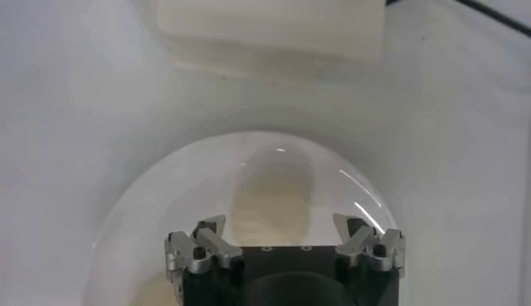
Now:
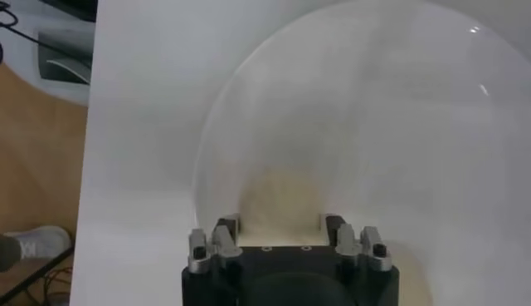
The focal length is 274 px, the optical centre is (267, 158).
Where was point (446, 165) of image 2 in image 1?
hidden
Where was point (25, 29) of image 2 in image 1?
out of view
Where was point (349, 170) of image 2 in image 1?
hidden
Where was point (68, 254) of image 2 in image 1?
out of view
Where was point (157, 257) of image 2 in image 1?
out of view
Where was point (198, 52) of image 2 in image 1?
[88, 172]
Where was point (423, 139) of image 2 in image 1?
[293, 235]
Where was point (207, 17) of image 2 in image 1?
[95, 140]
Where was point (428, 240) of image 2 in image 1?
out of view
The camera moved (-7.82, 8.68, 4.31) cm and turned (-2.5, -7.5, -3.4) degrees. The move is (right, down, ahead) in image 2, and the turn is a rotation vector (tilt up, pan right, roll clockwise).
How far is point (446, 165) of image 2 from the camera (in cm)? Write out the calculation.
Same point in image 1: hidden, so can't triangulate
Depth ≈ 24.1 cm
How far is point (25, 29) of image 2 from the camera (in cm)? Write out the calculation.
Same point in image 1: out of view, so can't triangulate
Depth ≈ 70.6 cm
